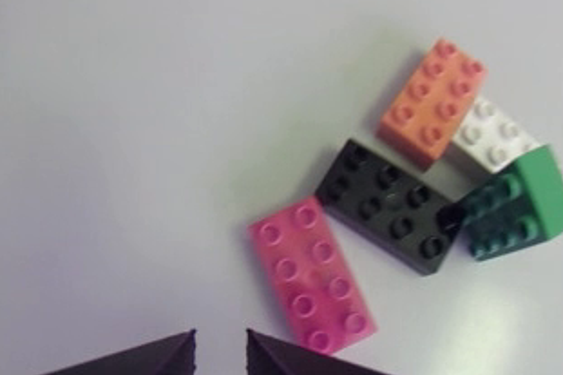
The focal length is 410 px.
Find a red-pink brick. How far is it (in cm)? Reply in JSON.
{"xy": [310, 276], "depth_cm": 16.5}
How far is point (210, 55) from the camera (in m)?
0.212
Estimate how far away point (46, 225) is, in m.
0.210
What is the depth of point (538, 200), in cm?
11.1
